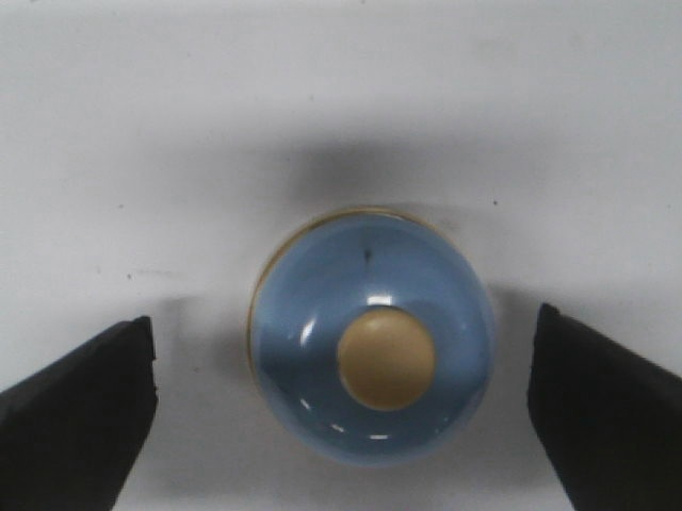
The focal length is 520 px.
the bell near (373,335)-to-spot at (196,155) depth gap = 3.8 centimeters
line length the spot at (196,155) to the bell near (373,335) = 7.4 centimeters
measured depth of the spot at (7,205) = 14.0 centimeters
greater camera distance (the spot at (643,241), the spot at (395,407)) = the spot at (643,241)
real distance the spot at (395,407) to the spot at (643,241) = 9.7 centimeters
